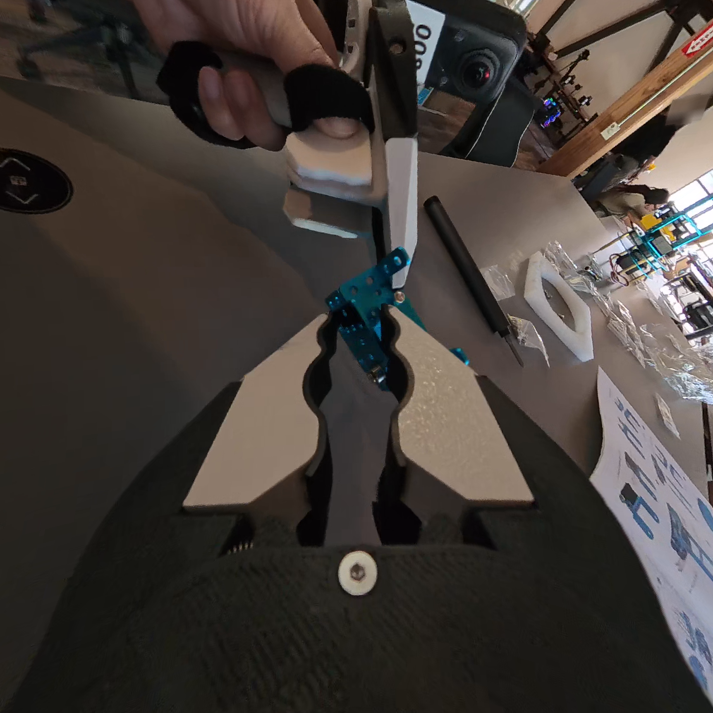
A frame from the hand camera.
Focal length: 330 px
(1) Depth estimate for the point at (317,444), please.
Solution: 3.0 inches
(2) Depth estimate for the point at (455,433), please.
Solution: 3.1 inches
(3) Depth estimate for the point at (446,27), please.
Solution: 6.9 inches
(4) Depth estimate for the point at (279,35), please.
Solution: 5.3 inches
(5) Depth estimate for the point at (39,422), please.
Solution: 4.7 inches
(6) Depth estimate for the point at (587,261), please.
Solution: 24.5 inches
